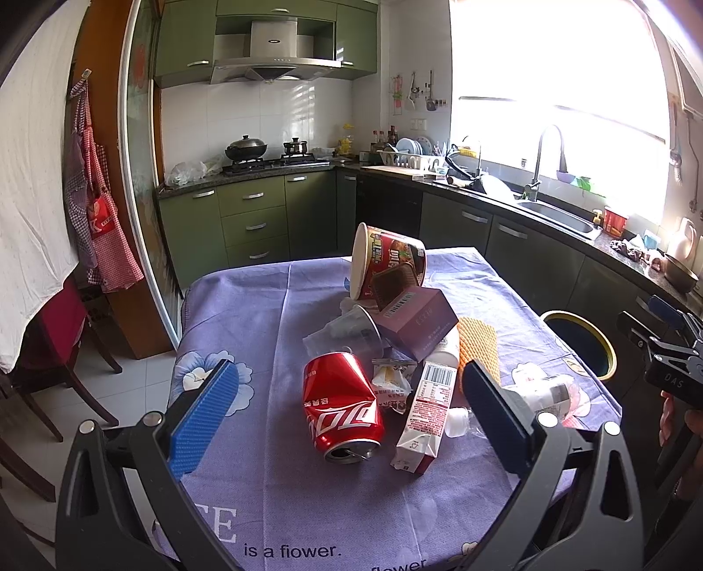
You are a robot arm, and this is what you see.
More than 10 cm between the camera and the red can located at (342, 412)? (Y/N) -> Y
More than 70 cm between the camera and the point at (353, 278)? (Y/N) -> N
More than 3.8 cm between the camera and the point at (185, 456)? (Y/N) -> Y
